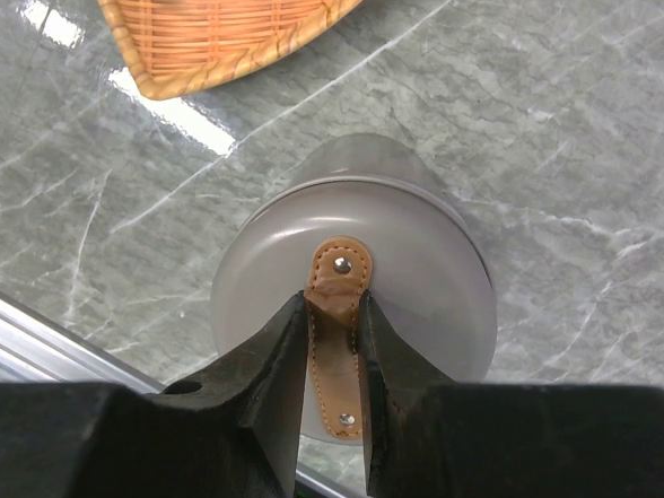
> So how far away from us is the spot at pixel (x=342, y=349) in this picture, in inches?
The depth is 3.8 inches.
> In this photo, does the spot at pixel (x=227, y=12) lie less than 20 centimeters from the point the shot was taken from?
No.
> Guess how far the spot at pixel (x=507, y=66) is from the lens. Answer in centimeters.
It's roughly 27.9 centimeters from the lens.
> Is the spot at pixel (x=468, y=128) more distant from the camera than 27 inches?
No.
